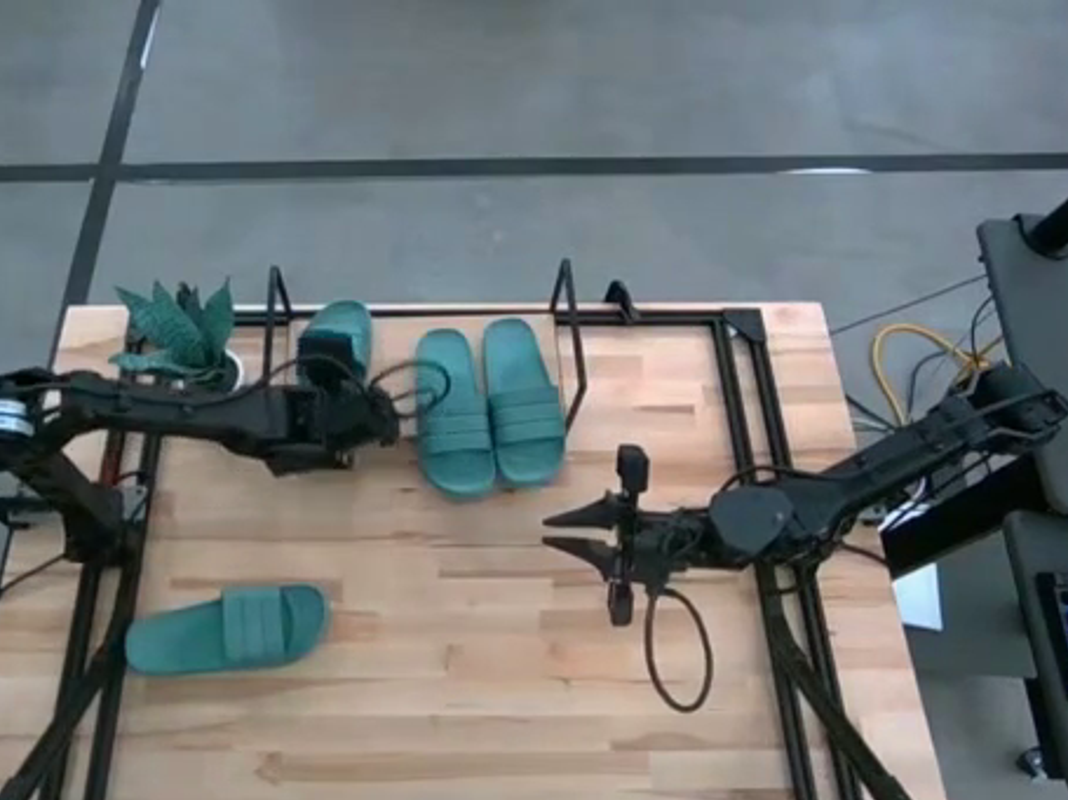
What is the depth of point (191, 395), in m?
0.741
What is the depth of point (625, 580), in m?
0.786
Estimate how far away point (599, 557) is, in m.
0.769
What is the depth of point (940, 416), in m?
0.707
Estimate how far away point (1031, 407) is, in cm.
71.3
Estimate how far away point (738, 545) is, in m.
0.682
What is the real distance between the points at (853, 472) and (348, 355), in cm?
55.5
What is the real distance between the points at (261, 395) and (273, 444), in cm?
5.3
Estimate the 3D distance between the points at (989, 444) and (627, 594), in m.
0.371
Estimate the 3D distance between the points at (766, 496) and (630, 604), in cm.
17.6
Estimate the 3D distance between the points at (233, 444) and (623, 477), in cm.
39.6
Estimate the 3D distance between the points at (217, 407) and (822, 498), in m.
0.610
